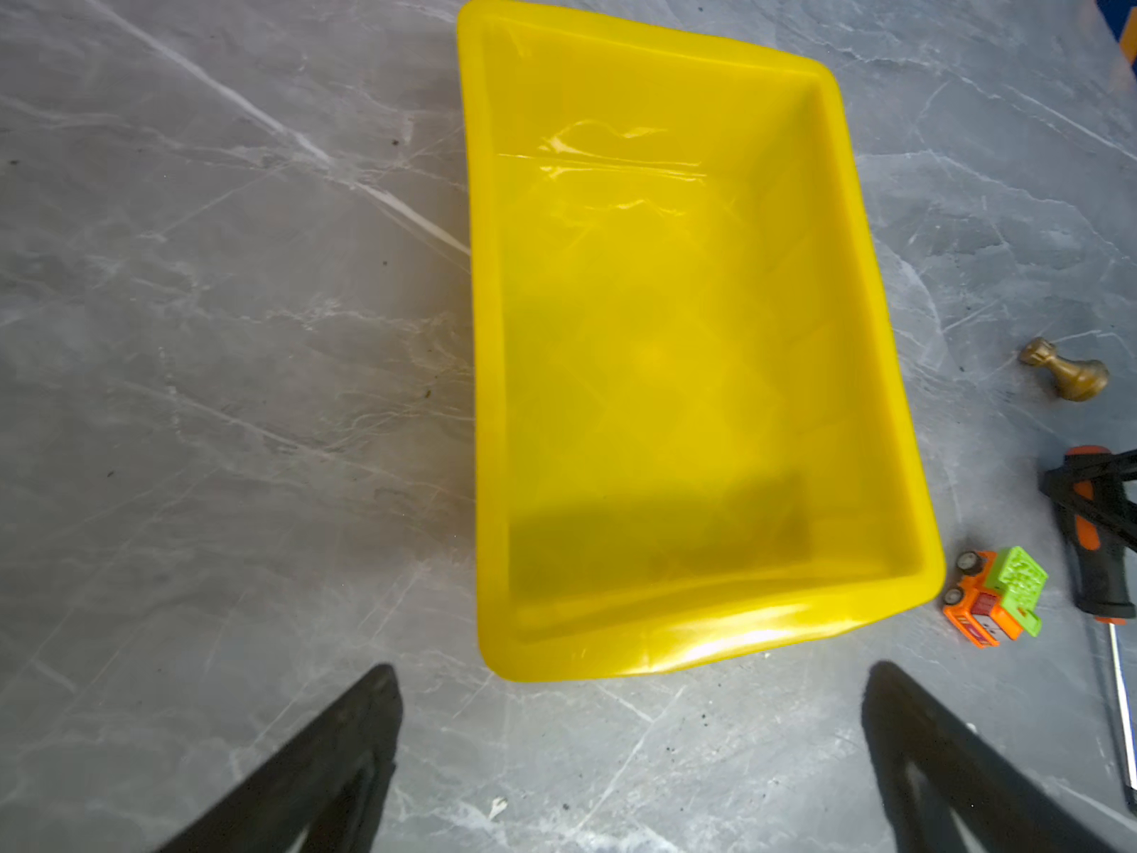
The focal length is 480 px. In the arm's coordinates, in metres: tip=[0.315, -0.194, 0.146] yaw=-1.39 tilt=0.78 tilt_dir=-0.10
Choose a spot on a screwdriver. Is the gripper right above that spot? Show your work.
Screwdriver: at (1101, 566)
Spot straight below the gripper: (586, 647)
Gap right in the picture ~ 0.322 m
Gap up in the picture ~ 0.018 m
Picture right, in the arm's axes = (cos(yaw), sin(yaw)) = (cos(-1.39), sin(-1.39)) = (0.180, -0.984)
Picture up, in the arm's axes = (-sin(yaw), cos(yaw)) = (0.984, 0.180)
Move = gap right * picture right + gap up * picture up = 0.322 * (0.180, -0.984) + 0.018 * (0.984, 0.180) = (0.076, -0.314) m
Target = tip + move = (0.315, -0.194) + (0.076, -0.314) = (0.391, -0.508) m
Length of the move = sqrt(0.076**2 + (-0.314)**2) = 0.323 m
Lined up (within 0.02 m)? 0.323 >= 0.02, so no
